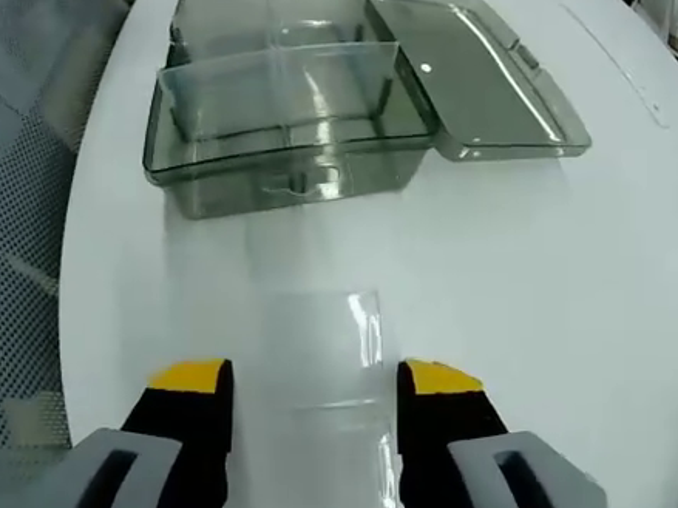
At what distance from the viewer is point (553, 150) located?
14.1cm

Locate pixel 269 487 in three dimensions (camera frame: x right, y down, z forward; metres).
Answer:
(-0.027, 0.101, 0.111)

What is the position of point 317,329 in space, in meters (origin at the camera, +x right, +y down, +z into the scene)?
(-0.009, 0.032, 0.135)

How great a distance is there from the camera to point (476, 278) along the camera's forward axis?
0.15m

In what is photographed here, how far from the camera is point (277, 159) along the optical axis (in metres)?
0.11

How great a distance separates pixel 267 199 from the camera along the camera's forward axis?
0.14 m

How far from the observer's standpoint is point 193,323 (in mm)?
131

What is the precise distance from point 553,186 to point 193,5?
0.26 meters

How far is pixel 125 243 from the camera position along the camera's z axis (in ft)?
0.46

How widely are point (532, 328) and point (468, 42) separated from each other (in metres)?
0.18

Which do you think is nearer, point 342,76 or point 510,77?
point 342,76

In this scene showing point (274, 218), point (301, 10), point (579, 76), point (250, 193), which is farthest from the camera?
point (579, 76)

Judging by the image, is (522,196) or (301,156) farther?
(522,196)

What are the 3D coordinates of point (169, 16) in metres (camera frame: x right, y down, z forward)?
(-0.148, -0.207, 0.203)

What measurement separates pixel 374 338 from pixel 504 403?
0.07 meters

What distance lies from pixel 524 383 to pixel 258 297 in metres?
0.13

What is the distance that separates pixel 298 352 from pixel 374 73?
0.439 ft

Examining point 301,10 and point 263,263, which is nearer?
point 263,263

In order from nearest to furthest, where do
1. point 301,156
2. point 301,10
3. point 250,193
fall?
point 301,156 → point 250,193 → point 301,10

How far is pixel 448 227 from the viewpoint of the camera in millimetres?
155

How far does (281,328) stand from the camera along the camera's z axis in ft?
0.44

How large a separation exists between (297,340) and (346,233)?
53 mm

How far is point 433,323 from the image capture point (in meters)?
0.14
